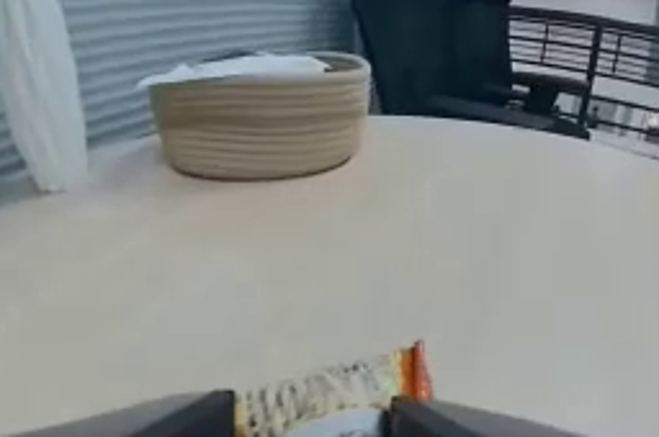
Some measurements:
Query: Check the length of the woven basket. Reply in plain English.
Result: Lengthwise, the woven basket comes in at around 7.3 inches.
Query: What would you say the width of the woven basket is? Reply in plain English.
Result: The woven basket measures 3.3 inches across.
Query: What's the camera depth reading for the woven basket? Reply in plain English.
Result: The depth of the woven basket is 12.2 inches.
